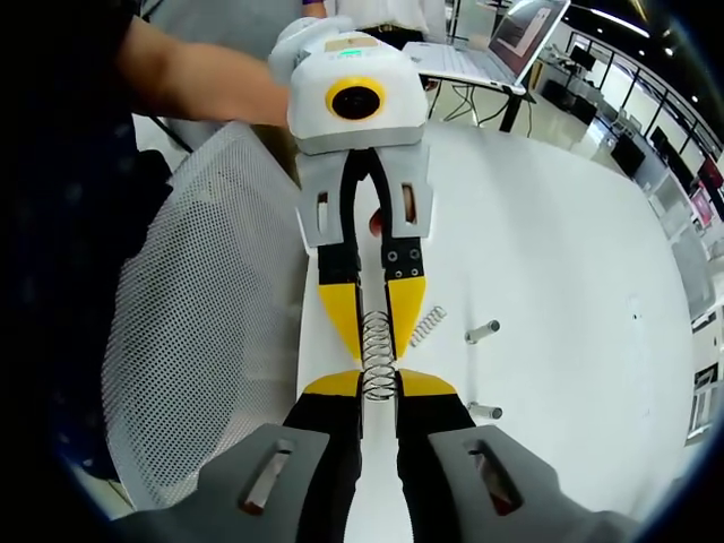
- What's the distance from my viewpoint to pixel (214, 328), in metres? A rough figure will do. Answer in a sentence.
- Looking through the camera, pixel (214, 328) is about 0.19 metres away.
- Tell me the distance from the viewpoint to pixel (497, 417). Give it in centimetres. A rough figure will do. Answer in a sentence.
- Pixel (497, 417) is at a depth of 15 centimetres.
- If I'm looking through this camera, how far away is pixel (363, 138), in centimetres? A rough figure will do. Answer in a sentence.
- Pixel (363, 138) appears at a camera distance of 12 centimetres.
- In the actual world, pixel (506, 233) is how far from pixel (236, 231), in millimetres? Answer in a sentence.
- Between pixel (506, 233) and pixel (236, 231), the distance is 364 millimetres.
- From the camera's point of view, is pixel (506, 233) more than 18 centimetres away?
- yes
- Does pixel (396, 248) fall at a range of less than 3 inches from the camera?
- no
